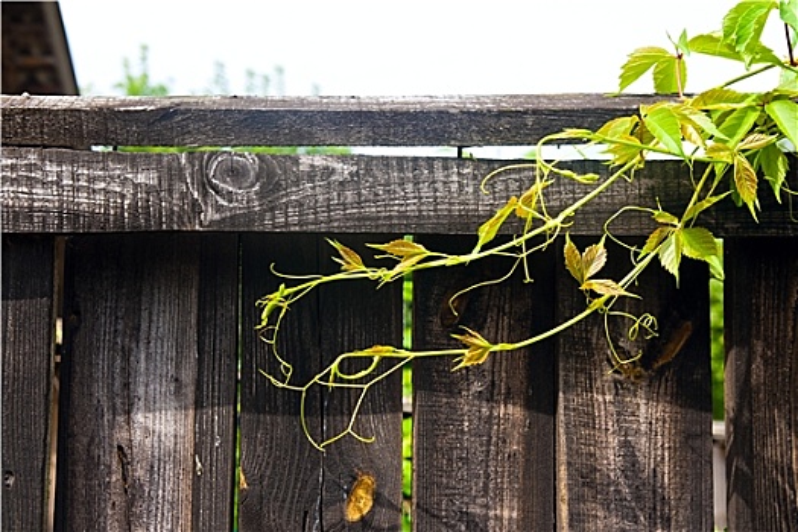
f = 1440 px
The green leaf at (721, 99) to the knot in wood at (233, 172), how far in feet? around 1.3 feet
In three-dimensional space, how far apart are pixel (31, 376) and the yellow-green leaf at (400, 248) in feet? around 1.1 feet
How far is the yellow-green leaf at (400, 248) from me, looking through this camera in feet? around 3.8 feet
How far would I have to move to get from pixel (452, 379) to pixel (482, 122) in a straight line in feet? around 0.7 feet
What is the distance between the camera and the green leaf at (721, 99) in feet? around 3.8 feet
